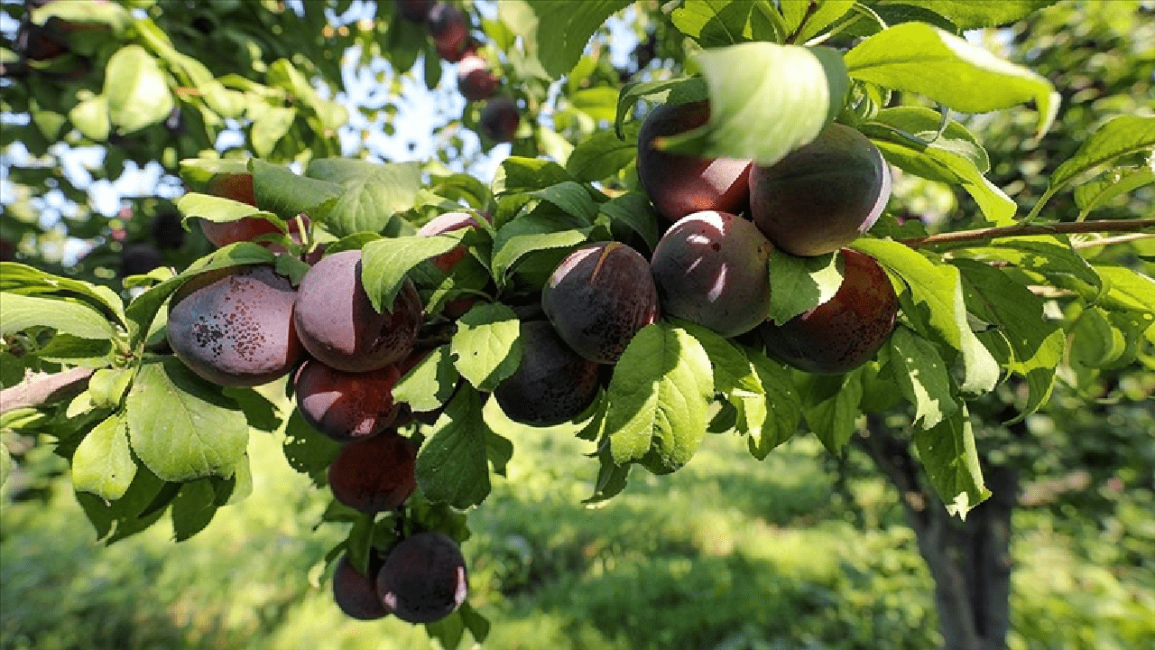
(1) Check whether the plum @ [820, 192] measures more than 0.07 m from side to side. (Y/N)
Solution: N
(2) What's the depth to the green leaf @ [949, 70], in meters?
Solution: About 0.233 m from the camera.
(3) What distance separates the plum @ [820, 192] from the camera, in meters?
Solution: About 0.265 m from the camera.
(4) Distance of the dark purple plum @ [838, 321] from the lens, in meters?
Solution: The camera is 0.304 m from the dark purple plum @ [838, 321].
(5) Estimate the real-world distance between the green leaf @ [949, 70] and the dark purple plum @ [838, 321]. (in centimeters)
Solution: 10.1 cm or so.
